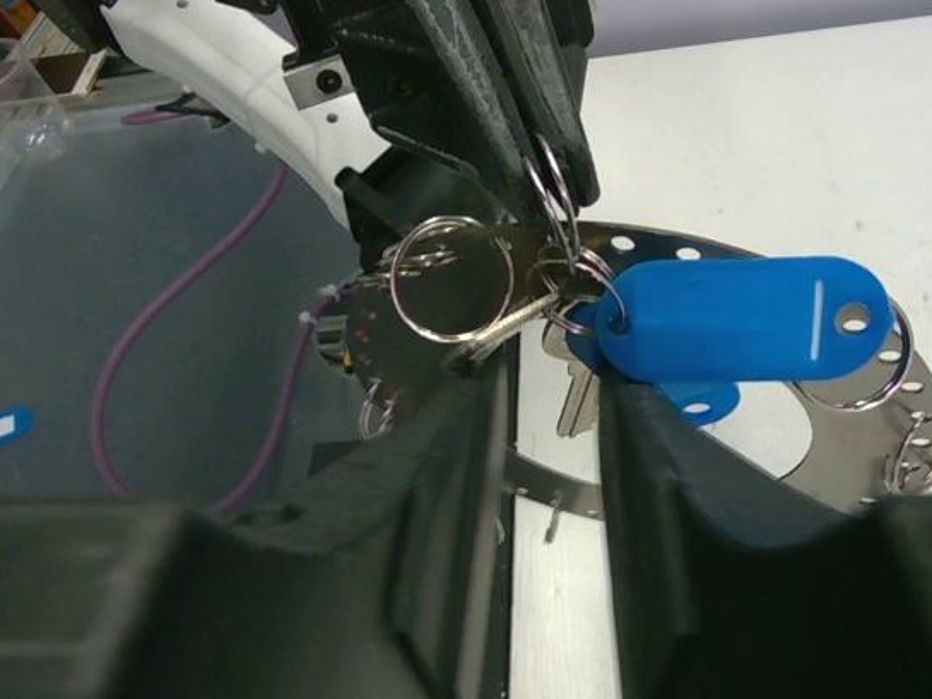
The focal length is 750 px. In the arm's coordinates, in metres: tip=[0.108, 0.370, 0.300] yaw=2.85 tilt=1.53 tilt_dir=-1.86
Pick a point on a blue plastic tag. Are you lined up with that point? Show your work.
Blue plastic tag: at (743, 318)
Where the gripper would land if lowered straight down: (644, 671)
Offset right in the picture ≈ 0.037 m
Offset up in the picture ≈ -0.004 m
Picture right, in the arm's axes = (cos(yaw), sin(yaw)) = (cos(2.85), sin(2.85)) = (-0.958, 0.287)
Picture up, in the arm's axes = (-sin(yaw), cos(yaw)) = (-0.287, -0.958)
Move = offset right * picture right + offset up * picture up = 0.037 * (-0.958, 0.287) + (-0.004) * (-0.287, -0.958) = (-0.034, 0.014) m
New position = tip + move = (0.108, 0.370) + (-0.034, 0.014) = (0.074, 0.384) m
Length of the move = sqrt((-0.034)^2 + 0.014^2) = 0.037 m
Lined up (within 0.02 m)? 0.037 >= 0.02, so no
